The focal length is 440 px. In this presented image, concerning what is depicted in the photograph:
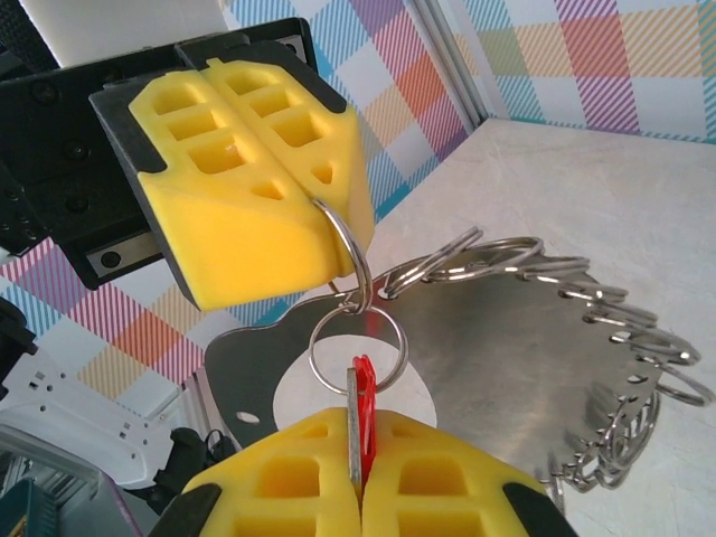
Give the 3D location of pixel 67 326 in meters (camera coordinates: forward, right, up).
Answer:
(0.719, -0.470, -0.093)

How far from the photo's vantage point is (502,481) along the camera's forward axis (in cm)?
6.3

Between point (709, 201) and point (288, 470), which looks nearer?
point (288, 470)

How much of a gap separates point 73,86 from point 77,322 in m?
0.735

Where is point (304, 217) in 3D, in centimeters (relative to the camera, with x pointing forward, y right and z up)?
(8.1, -0.9, 1.0)

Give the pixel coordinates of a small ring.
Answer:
(356, 341)

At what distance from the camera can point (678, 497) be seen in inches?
13.58

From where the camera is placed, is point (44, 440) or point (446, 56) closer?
point (44, 440)

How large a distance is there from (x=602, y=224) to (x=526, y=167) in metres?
0.191

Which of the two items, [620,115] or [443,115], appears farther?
[443,115]

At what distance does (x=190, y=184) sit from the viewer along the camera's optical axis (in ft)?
0.275

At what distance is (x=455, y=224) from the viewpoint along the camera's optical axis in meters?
0.711

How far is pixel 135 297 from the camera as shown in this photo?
29.61 inches

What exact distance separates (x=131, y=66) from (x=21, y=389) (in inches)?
15.51

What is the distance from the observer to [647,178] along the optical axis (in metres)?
0.560

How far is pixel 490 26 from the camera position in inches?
28.23

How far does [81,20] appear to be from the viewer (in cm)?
12.1

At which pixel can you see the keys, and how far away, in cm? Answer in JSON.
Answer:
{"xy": [361, 417], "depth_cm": 7.6}

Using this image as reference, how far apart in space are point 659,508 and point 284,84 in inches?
16.74
